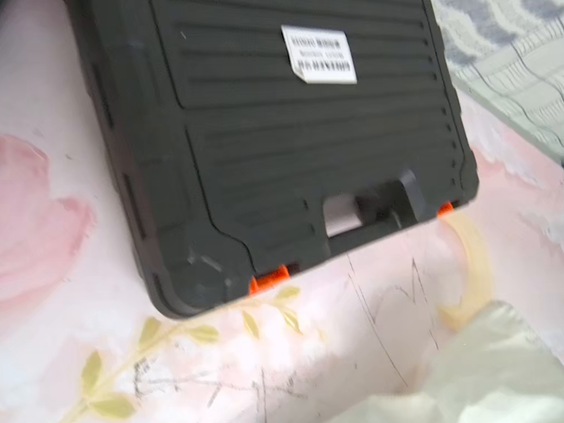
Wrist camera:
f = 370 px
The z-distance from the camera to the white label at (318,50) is 30.4 centimetres.
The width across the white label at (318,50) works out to 4.5 centimetres.
